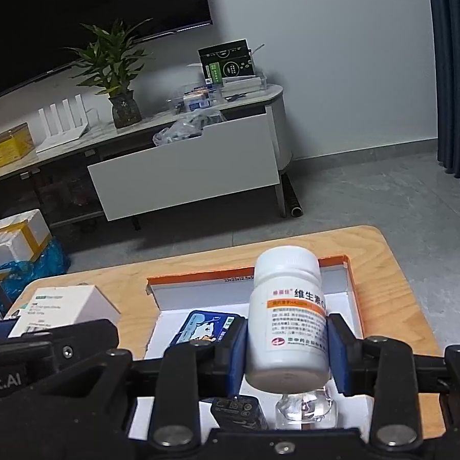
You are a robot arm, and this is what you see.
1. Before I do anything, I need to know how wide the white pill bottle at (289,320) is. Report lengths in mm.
Something like 27 mm.
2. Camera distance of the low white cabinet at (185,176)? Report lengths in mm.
Estimated at 1166 mm.
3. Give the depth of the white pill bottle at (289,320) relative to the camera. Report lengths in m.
0.125 m or so.
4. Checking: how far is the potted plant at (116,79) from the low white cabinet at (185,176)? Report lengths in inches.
Somewhere around 18.5 in.
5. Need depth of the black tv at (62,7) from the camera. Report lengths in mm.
1137 mm.
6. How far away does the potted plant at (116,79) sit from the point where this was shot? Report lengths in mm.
1189 mm or so.
